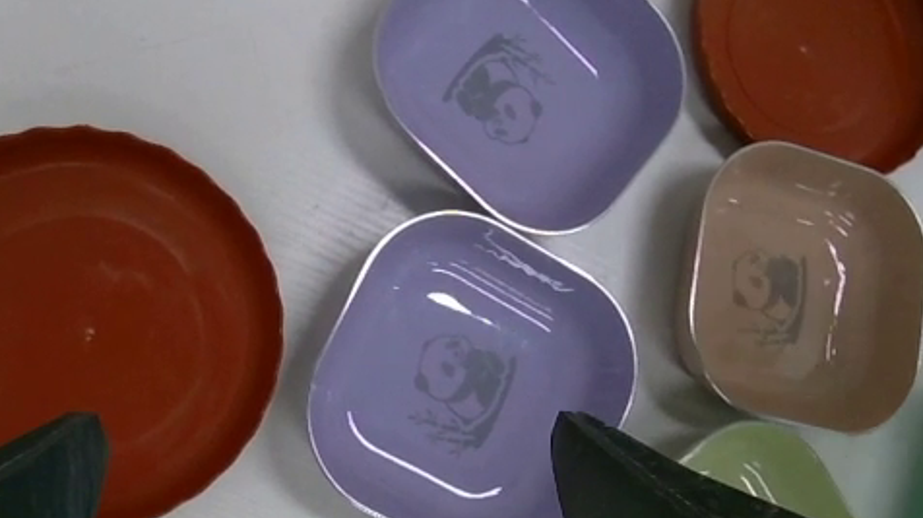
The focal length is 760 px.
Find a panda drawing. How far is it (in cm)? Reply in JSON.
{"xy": [468, 381], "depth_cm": 37.4}
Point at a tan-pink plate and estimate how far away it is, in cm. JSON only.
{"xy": [803, 299], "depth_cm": 42.2}
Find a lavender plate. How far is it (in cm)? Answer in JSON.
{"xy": [472, 334], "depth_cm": 37.6}
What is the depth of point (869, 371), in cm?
41.4
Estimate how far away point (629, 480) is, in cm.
11.2
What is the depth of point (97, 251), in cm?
33.6
